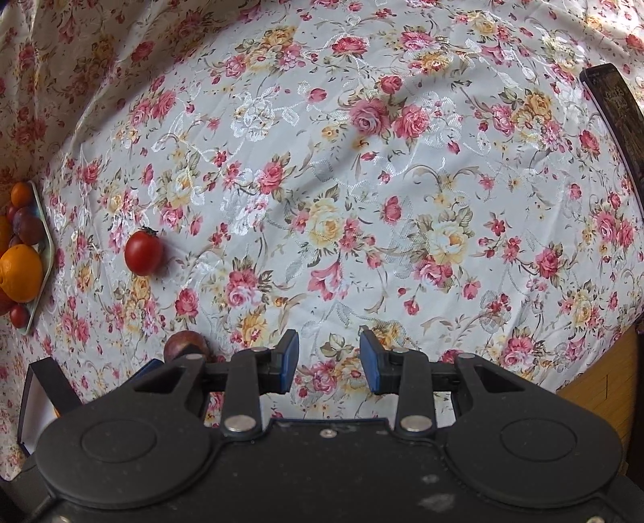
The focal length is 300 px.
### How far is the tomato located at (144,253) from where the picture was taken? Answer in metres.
From where the picture was taken, the tomato located at (144,253) is about 0.189 metres away.

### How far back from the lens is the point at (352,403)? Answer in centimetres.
The estimated depth of the point at (352,403) from the camera is 19.9 centimetres.

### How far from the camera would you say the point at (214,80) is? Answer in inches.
The point at (214,80) appears at a camera distance of 8.0 inches.

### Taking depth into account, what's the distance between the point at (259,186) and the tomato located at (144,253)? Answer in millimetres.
A string stretched from the point at (259,186) to the tomato located at (144,253) would measure 99 millimetres.

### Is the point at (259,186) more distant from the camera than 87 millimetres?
Yes.

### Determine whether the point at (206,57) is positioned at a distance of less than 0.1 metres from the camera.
No.

